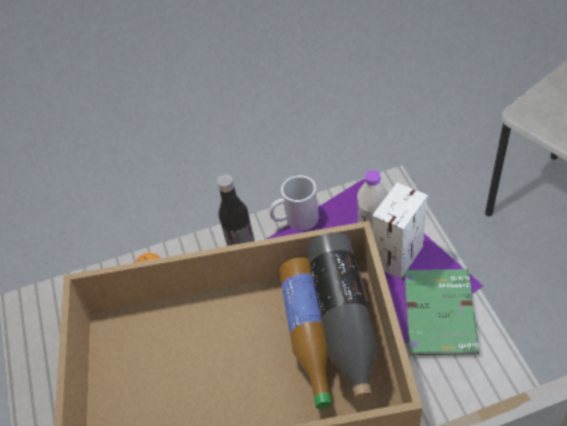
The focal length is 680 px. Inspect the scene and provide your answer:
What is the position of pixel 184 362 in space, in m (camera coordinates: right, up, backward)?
(-0.190, -0.288, -1.311)

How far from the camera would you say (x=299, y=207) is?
56.53 inches

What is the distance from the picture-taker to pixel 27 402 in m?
1.300

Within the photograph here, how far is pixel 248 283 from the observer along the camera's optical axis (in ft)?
4.640

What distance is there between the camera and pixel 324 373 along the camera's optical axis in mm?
1212

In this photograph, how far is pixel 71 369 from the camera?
123.0 cm

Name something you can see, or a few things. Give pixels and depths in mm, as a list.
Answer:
- book [440, 313]: 1309 mm
- bottle [343, 309]: 1197 mm
- mug [298, 210]: 1442 mm

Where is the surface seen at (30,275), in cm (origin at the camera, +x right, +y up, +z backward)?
(-88.3, -22.1, -242.3)

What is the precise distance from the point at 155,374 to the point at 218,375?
0.122 m

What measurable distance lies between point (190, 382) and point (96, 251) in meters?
1.288

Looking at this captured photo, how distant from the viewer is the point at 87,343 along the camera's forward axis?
53.15 inches

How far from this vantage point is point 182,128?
2831 millimetres

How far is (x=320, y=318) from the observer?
1.241m

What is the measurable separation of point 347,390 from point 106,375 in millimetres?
464
